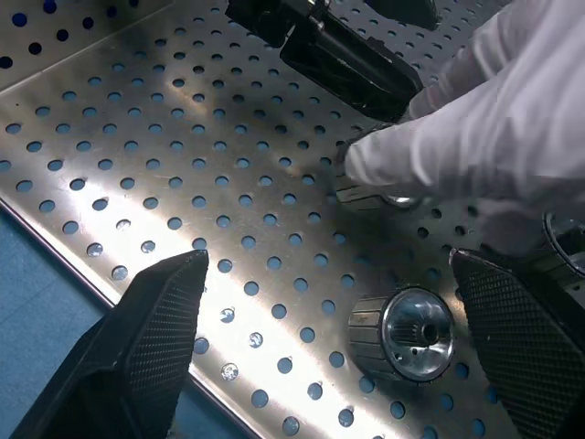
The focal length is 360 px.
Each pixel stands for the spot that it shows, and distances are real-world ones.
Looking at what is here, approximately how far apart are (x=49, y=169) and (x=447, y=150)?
16.9 cm

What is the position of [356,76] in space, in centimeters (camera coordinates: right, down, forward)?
(3.0, -6.0, 15.3)

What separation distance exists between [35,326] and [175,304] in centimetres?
9.6

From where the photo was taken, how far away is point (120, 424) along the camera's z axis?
0.197 feet

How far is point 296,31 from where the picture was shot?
0.14 m

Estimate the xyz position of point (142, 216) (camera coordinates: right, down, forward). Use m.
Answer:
(-0.066, -0.001, 0.164)

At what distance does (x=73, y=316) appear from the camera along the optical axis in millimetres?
142

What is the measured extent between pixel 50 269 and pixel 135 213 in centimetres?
4.0

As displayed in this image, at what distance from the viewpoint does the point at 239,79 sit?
0.693 feet

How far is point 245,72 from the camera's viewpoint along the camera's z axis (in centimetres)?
21.4

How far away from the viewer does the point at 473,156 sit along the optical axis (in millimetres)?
99

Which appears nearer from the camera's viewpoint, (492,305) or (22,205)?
(492,305)

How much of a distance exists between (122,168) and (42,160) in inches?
1.40

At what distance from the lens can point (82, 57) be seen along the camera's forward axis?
199 millimetres

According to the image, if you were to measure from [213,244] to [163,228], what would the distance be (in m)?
0.02

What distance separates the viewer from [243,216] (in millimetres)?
173

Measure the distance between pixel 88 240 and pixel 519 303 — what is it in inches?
6.15

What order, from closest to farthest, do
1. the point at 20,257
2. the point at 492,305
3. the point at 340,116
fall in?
the point at 492,305, the point at 20,257, the point at 340,116

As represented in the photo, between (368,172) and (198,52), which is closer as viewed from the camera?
(368,172)

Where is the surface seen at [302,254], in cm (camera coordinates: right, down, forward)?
(0.7, 1.7, 17.0)

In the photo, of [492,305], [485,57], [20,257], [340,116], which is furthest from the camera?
[340,116]

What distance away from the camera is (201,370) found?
140 millimetres

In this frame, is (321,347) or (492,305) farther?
(321,347)
